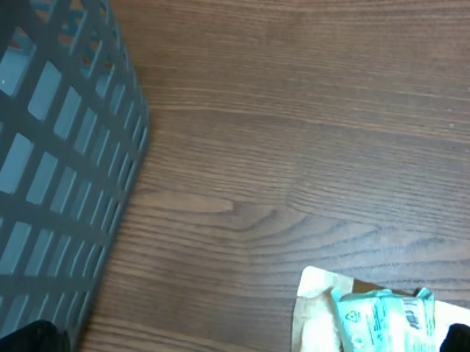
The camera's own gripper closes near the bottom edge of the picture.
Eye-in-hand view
The lateral shift required before the jaws line up with the green packet at column 386, row 319 is 0.11 metres right.
The forward offset of the green packet at column 386, row 319 from the gripper's fingertips along the tool axis is 0.15 metres.
